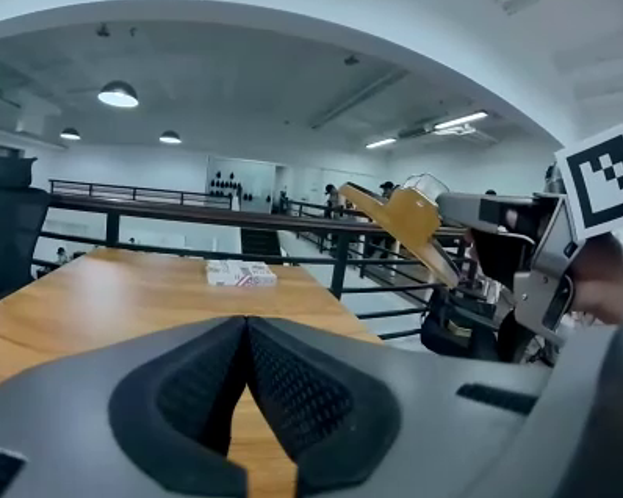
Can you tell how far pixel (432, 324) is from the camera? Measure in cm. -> The camera is 163.3 cm from pixel (432, 324).
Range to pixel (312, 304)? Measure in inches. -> 33.8 in.
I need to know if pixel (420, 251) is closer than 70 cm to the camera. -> Yes
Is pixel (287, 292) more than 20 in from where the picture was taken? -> Yes
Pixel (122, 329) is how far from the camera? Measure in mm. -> I'd estimate 454 mm.
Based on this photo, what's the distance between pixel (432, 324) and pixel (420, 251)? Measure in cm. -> Straight line: 161.7 cm.
